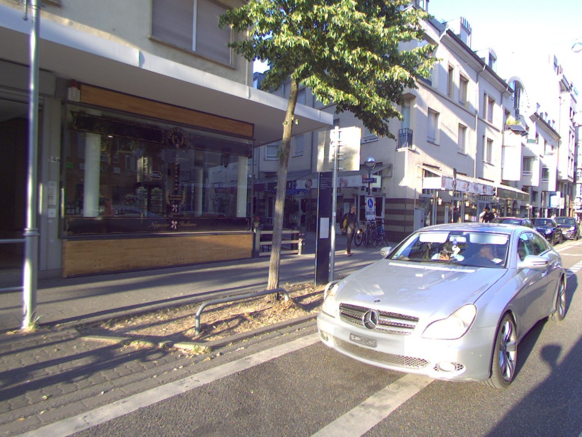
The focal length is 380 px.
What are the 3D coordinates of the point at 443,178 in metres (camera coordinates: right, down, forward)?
(6.90, -1.72, 16.64)

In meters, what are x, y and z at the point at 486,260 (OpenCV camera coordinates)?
(2.27, 0.47, 4.26)

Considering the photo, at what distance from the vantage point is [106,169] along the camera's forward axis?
685 inches

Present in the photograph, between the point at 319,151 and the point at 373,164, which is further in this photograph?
the point at 373,164

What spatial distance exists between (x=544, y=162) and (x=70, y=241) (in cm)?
4209

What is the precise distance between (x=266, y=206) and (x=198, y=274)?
22.3m

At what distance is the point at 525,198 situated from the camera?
28.1 m

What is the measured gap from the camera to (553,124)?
131 feet

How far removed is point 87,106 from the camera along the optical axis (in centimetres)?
767

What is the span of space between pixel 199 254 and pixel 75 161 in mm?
10532

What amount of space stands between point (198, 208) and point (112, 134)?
255 inches

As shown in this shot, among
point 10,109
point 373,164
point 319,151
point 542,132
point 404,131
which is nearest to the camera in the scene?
point 319,151

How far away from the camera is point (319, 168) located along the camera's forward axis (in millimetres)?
7205

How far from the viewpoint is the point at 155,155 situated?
60.5ft

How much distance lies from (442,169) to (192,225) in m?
13.7

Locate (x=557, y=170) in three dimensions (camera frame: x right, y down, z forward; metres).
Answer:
(27.56, -4.76, 37.31)

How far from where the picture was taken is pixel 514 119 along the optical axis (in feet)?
88.2

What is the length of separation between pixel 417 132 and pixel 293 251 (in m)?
9.39

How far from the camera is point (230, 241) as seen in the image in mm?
10136

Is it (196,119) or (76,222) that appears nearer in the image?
(76,222)

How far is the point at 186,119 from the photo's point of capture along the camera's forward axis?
9.16 m

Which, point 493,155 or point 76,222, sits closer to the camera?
point 76,222

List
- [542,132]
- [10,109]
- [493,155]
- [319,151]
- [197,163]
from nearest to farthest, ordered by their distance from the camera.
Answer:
[319,151]
[10,109]
[197,163]
[493,155]
[542,132]
